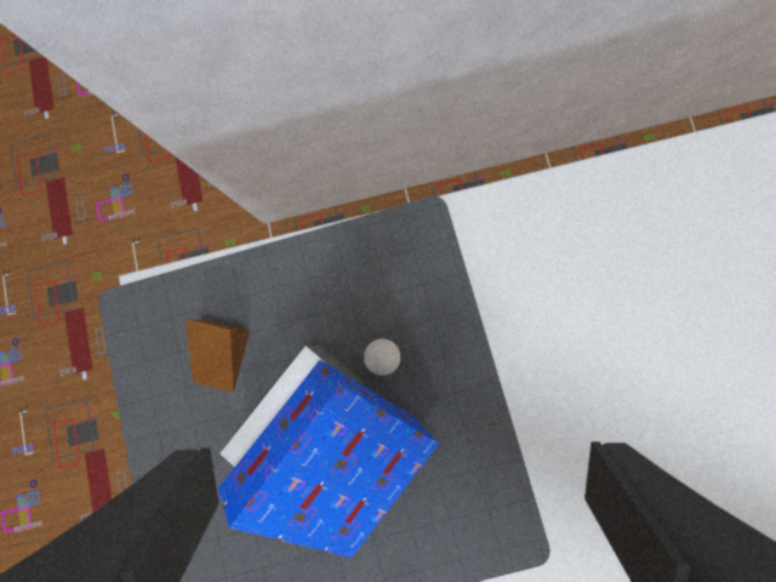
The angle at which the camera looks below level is 82 degrees.
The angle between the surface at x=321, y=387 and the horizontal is 46 degrees.
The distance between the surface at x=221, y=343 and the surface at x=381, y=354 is 17.4 centimeters.
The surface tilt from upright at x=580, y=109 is 0 degrees.
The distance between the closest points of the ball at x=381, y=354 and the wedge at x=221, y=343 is 14.0 centimeters.
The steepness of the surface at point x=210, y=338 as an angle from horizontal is 37 degrees.
